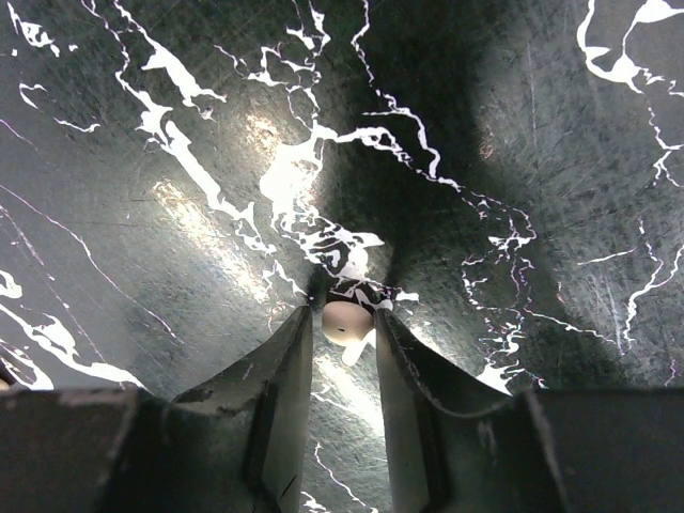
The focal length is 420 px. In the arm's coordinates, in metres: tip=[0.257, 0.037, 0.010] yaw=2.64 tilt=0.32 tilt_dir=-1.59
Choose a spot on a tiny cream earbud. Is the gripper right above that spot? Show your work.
Tiny cream earbud: pixel (344, 321)
Where the gripper would land: (341, 315)
Error right in the picture ≈ 0.001 m
Error up in the picture ≈ -0.002 m
Picture right, in the arm's axes = (cos(yaw), sin(yaw)) = (cos(2.64), sin(2.64)) = (-0.877, 0.481)
Picture up, in the arm's axes = (-sin(yaw), cos(yaw)) = (-0.481, -0.877)
Move = error right × picture right + error up × picture up = 0.001 × (-0.877, 0.481) + (-0.002) × (-0.481, -0.877) = (0.000, 0.002) m
Goal = tip + move = (0.257, 0.037) + (0.000, 0.002) = (0.257, 0.039) m
Length of the move = √(0.000² + 0.002²) = 0.002 m
Lined up (within 0.02 m)? 0.002 < 0.02, so yes
